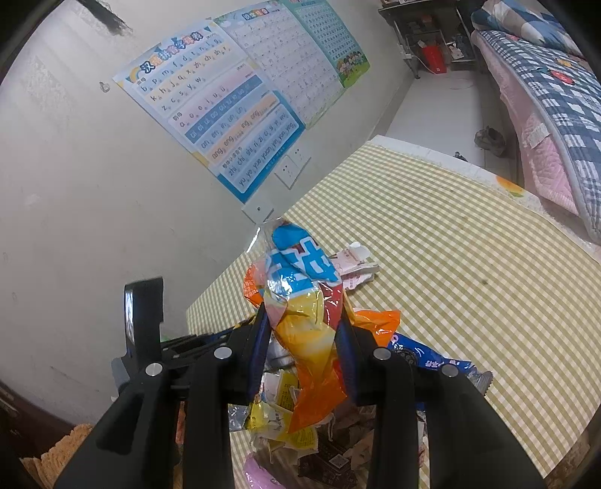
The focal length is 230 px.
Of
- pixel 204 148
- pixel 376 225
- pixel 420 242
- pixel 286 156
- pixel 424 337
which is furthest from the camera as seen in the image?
pixel 286 156

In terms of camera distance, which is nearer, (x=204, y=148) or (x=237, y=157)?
(x=204, y=148)

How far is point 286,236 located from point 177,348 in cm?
20.4

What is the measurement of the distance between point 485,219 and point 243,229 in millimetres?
654

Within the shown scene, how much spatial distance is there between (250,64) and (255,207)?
0.52 metres

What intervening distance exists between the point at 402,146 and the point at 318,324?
37.4 cm

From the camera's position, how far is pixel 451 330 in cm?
17.4

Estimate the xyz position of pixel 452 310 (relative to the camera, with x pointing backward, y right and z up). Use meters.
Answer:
(-0.183, 0.145, -0.054)

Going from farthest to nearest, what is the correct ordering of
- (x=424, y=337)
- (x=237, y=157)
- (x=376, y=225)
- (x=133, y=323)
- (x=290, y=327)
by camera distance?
1. (x=237, y=157)
2. (x=376, y=225)
3. (x=424, y=337)
4. (x=133, y=323)
5. (x=290, y=327)

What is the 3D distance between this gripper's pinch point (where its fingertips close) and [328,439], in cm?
13.2

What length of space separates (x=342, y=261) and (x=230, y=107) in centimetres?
62.6

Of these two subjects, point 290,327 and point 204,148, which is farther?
point 204,148

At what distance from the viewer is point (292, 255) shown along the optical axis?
0.372ft

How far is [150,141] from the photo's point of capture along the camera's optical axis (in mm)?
460

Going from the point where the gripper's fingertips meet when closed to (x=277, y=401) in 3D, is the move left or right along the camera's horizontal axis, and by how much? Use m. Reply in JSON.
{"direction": "left", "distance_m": 0.024}

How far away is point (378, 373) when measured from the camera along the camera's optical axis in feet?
0.22

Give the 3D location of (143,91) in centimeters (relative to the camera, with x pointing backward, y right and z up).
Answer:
(-39.4, -42.7, 44.0)

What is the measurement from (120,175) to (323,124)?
0.78 metres

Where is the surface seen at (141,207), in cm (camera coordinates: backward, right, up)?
(-48.8, -41.8, 12.0)

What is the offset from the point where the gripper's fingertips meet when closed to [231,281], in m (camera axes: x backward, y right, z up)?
(-0.277, -0.129, -0.014)

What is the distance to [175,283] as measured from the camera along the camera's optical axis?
594 mm

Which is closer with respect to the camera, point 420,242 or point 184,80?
point 420,242

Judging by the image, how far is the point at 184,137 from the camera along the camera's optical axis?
522mm

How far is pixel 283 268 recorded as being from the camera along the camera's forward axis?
0.11 metres

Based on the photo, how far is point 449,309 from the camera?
18.5 cm

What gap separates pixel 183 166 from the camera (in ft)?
1.78

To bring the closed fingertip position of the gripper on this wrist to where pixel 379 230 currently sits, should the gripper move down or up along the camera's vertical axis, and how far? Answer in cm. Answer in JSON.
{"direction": "up", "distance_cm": 6.6}
